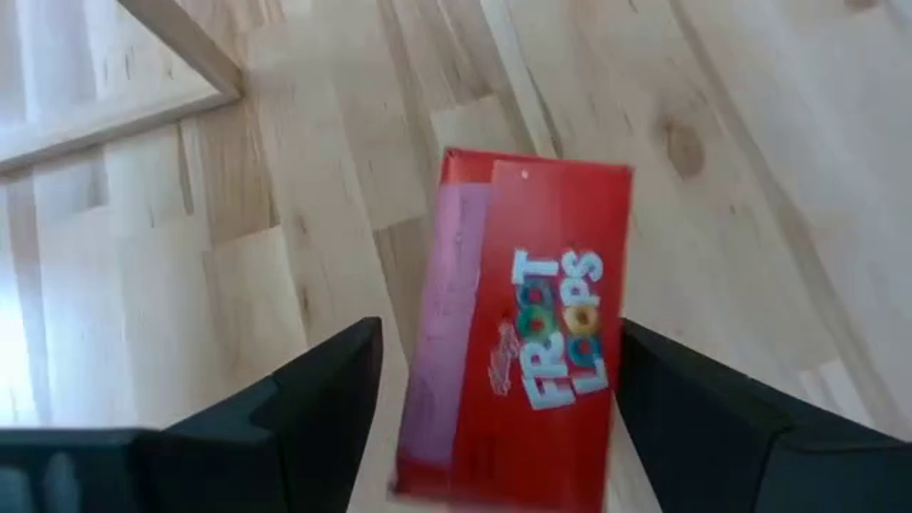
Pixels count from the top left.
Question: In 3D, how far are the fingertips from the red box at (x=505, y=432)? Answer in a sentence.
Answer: The Euclidean distance from the gripper fingertips to the red box at (x=505, y=432) is 2.7 centimeters.

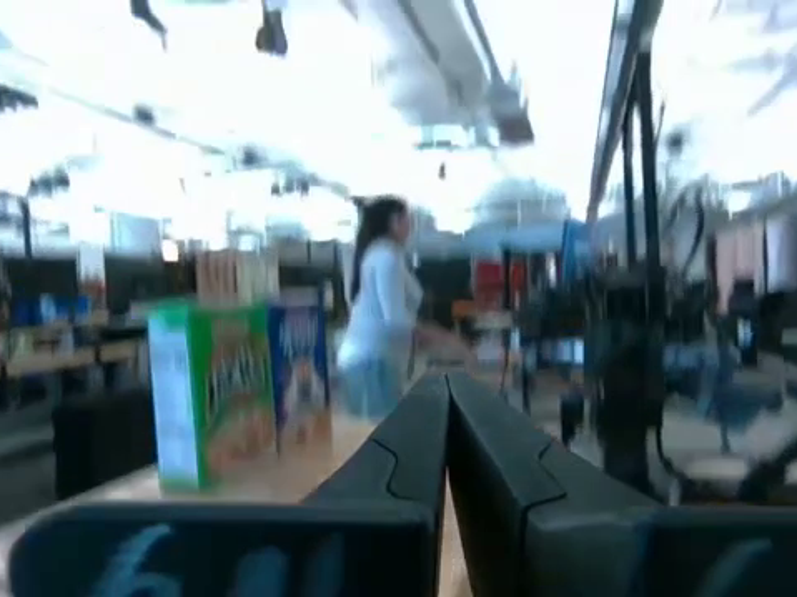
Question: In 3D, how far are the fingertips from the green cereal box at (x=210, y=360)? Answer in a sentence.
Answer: The Euclidean distance from the gripper fingertips to the green cereal box at (x=210, y=360) is 27.9 centimeters.

